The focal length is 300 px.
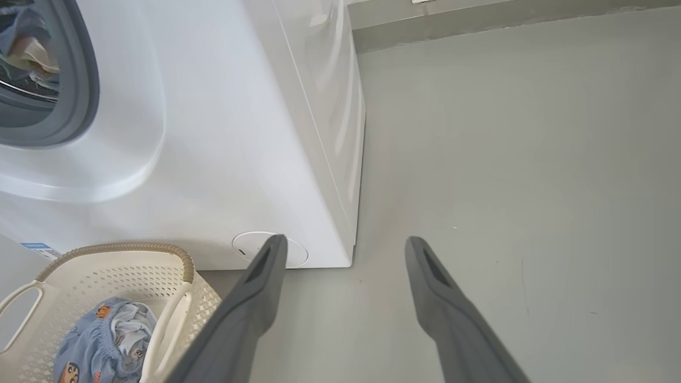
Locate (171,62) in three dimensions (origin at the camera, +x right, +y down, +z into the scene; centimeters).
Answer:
(-12.2, -9.4, 21.1)

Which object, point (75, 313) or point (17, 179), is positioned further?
point (75, 313)

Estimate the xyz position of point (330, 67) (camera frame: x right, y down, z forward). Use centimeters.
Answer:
(-1.2, -15.9, 38.0)

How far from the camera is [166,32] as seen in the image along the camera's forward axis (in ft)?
0.638

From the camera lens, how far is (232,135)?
0.860 ft

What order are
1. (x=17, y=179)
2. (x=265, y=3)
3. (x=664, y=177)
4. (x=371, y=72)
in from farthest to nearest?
(x=371, y=72) → (x=664, y=177) → (x=17, y=179) → (x=265, y=3)

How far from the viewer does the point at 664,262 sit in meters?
0.361

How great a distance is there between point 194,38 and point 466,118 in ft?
1.786

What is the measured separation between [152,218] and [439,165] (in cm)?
46.6

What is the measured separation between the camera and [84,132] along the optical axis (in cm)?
30.2

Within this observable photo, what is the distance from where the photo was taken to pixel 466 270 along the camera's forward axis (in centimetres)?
41.9

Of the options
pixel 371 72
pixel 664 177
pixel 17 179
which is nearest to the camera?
pixel 17 179

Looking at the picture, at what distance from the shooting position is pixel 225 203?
34.6 centimetres

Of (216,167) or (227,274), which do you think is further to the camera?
(227,274)

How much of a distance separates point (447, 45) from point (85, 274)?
0.916 metres

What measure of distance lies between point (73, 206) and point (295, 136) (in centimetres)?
34.3

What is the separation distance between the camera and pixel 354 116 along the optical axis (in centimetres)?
52.3

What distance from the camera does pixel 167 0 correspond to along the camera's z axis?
179 millimetres

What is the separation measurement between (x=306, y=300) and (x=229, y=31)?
370 mm

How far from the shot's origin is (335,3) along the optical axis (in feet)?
1.395

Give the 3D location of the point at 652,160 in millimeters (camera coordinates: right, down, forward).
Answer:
(491, -49, 453)

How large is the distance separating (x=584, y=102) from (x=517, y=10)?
349 millimetres
